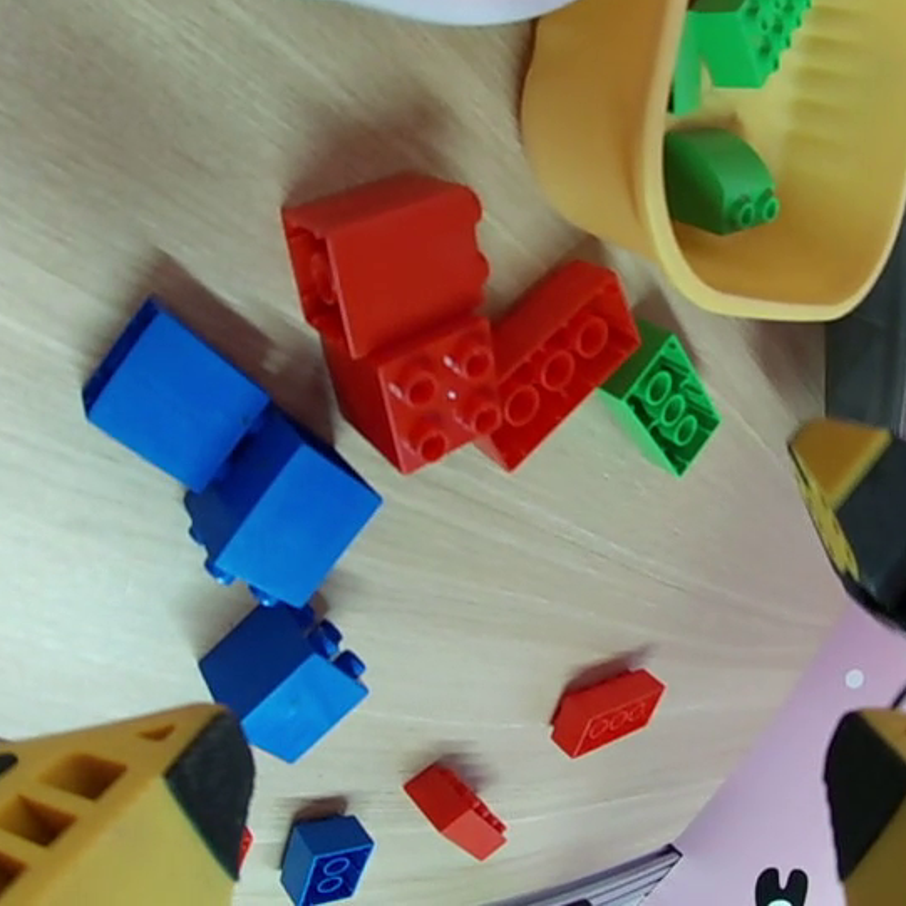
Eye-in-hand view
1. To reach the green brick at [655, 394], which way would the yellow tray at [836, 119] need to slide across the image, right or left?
Left
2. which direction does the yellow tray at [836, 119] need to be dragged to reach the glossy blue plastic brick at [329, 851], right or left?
Left
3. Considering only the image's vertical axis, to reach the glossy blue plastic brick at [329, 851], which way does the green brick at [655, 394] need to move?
Down
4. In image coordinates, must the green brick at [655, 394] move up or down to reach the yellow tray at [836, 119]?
Up
